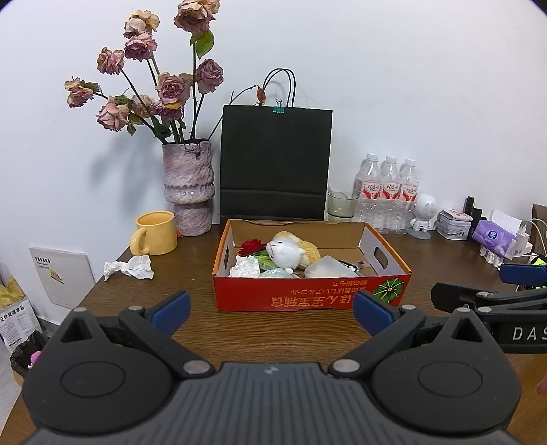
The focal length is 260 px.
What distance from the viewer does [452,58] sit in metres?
0.52

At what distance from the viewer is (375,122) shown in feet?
2.07

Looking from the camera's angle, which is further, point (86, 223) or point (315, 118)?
point (86, 223)

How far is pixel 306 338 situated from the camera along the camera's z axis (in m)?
0.35

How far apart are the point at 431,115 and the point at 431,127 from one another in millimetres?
36

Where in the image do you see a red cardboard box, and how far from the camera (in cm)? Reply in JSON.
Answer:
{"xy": [310, 294], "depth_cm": 38.4}

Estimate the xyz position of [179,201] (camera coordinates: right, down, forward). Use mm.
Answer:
(-223, -68, 584)

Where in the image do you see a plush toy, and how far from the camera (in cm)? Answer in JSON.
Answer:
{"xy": [291, 253], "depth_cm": 42.5}

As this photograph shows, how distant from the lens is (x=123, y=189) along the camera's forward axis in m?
0.70

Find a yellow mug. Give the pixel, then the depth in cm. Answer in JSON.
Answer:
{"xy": [156, 232], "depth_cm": 52.3}

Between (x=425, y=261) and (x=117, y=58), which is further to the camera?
(x=425, y=261)

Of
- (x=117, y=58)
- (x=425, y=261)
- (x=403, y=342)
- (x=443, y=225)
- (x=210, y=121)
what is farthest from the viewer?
(x=443, y=225)

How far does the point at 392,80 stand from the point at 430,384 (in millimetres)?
765

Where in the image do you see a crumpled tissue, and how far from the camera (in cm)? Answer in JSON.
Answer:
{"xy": [131, 267], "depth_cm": 46.8}

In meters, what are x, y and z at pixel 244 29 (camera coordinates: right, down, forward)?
(-0.076, -0.533, 0.524)

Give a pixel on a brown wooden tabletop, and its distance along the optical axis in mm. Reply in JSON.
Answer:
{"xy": [191, 328], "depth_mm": 355}

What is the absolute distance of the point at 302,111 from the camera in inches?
20.75

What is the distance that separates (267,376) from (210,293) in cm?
40.5

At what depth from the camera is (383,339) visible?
7.1cm

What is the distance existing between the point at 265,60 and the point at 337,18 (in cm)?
24.6

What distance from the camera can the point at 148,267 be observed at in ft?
1.55

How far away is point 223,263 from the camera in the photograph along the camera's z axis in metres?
0.43
